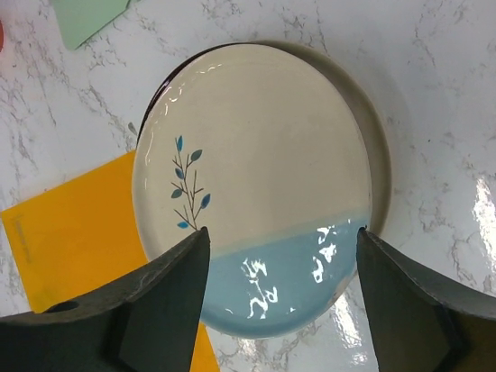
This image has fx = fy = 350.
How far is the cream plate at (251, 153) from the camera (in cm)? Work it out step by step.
Physical size ≈ 20.2 cm
Opposite edges: (210, 325), (291, 55)
Apparent size = √((291 - 210)² + (325 - 55)²) = 282 px
Depth = focal length × physical size / apparent size = 350 × 20.2 / 282 = 25.1 cm
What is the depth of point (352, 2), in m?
0.246
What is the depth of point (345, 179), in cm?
21.3
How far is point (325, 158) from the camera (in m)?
0.218
